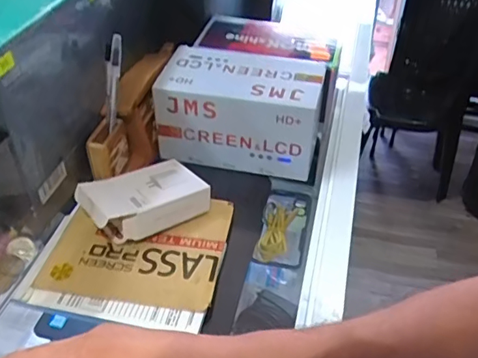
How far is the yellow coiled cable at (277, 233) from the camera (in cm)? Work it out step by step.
Edge pixels: (283, 207), (266, 262)
Real span ≈ 9.5 cm
Apparent span = sqrt((283 - 266)^2 + (262 - 207)^2) = 58 px
Focal length ≈ 500 px
Distance = focal length * real span / apparent span = 500 * 9.5 / 58 = 81.9 cm
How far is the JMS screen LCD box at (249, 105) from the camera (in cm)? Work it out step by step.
Edge pixels: (153, 101), (318, 122)
Real span ≈ 19.1 cm
Apparent span = sqrt((318 - 153)^2 + (122 - 101)^2) = 166 px
Distance = focal length * real span / apparent span = 500 * 19.1 / 166 = 57.5 cm
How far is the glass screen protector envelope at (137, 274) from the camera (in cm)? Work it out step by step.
Edge pixels: (31, 267), (221, 265)
Real span ≈ 17.6 cm
Apparent span = sqrt((221 - 31)^2 + (267 - 265)^2) = 190 px
Distance = focal length * real span / apparent span = 500 * 17.6 / 190 = 46.3 cm
